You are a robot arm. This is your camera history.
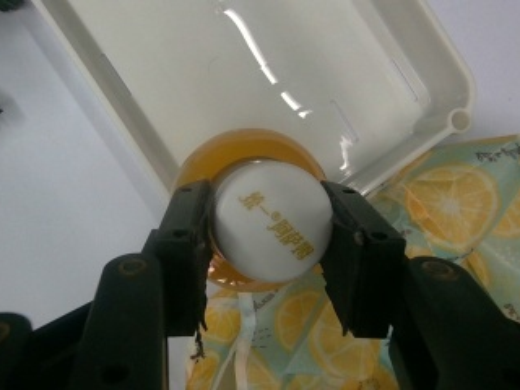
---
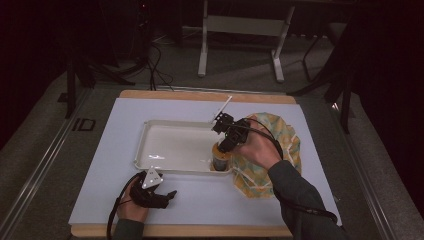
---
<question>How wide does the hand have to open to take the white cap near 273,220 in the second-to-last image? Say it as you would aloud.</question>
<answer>Thirty-one millimetres.</answer>
